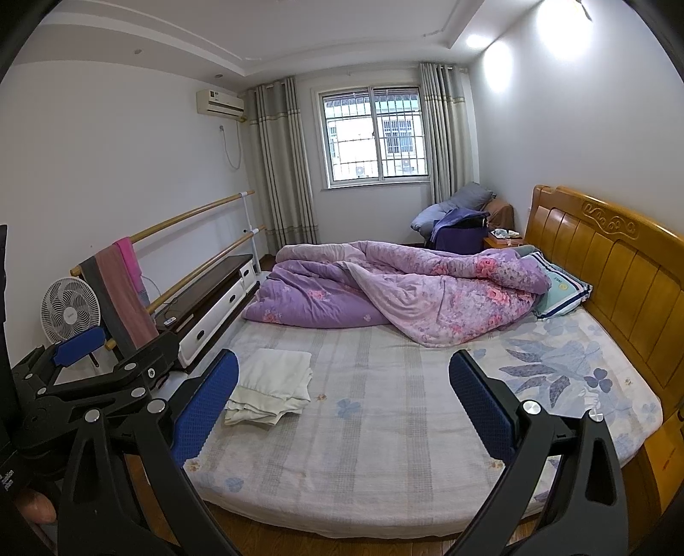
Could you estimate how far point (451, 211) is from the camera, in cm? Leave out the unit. 254
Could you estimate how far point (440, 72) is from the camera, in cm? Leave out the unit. 243
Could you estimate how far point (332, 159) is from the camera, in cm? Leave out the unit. 337
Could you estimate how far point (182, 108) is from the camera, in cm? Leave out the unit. 188
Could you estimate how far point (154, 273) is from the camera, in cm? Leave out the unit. 177
